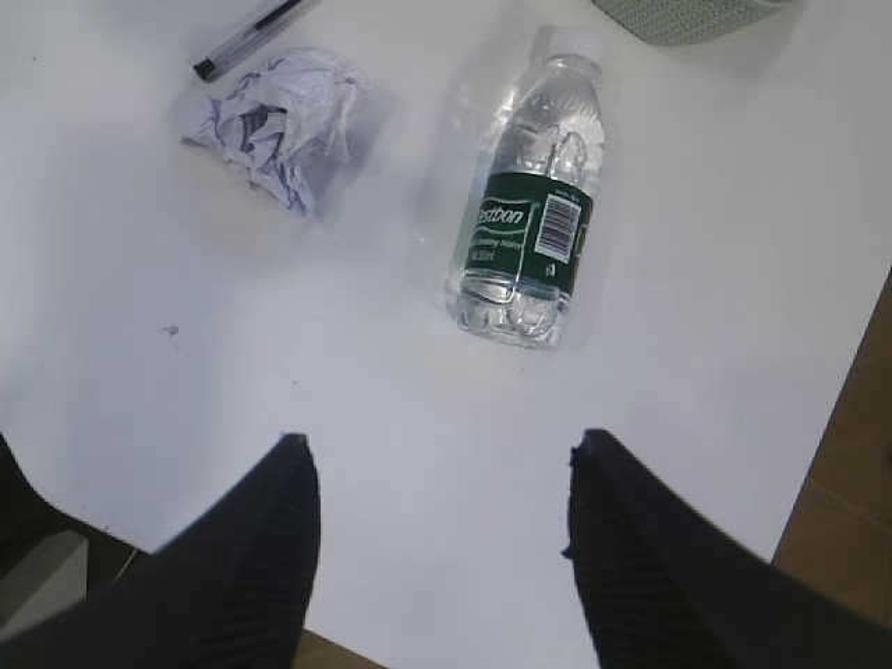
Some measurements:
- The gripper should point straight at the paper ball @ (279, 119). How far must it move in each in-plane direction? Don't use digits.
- Left by seventy-one millimetres, up by twenty-one millimetres
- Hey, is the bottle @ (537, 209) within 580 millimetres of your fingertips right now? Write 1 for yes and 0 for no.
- 1
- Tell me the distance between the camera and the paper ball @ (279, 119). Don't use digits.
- Three hundred twenty millimetres
